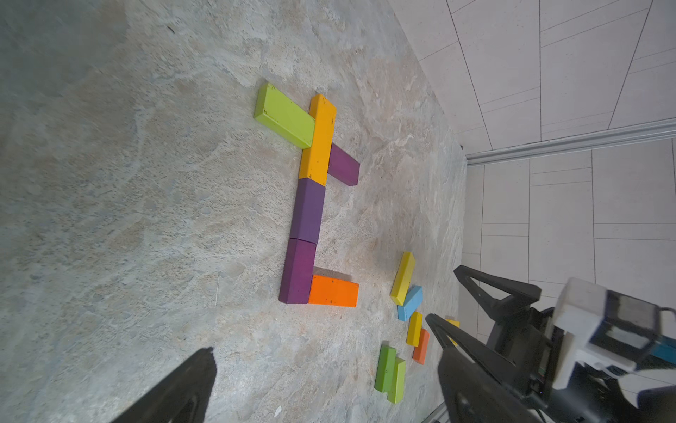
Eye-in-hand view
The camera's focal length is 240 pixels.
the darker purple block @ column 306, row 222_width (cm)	3.0
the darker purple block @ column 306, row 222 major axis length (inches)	2.3
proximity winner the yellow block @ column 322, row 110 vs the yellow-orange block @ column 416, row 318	yellow block
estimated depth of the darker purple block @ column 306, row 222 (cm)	24.0
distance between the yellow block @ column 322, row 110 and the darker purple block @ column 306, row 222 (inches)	4.6
